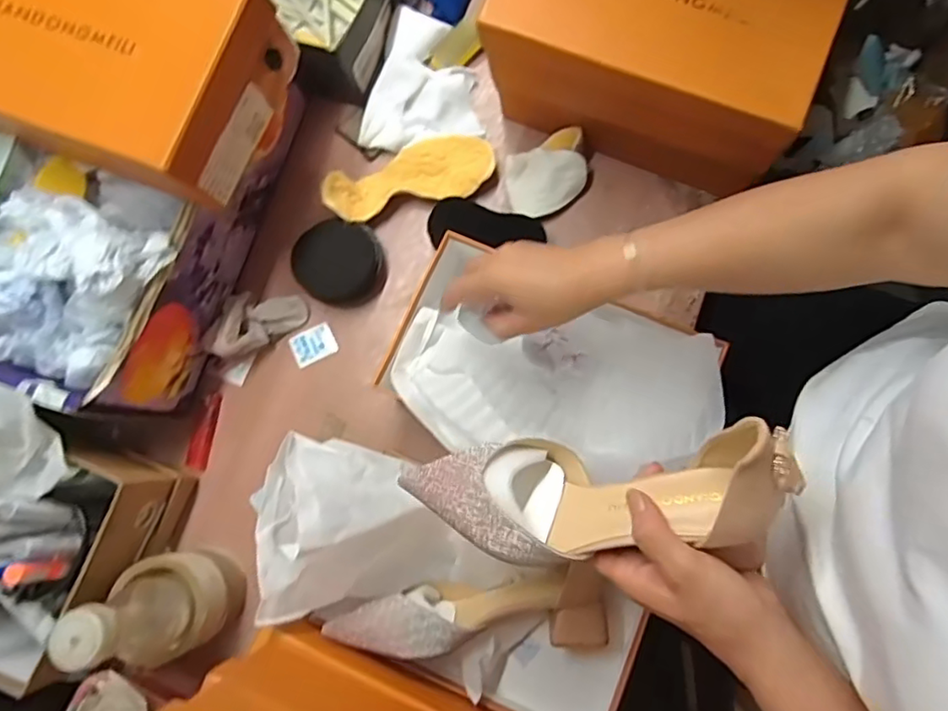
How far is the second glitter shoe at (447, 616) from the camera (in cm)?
55.8
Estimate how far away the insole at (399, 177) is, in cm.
67.0
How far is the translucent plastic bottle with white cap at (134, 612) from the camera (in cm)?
52.8
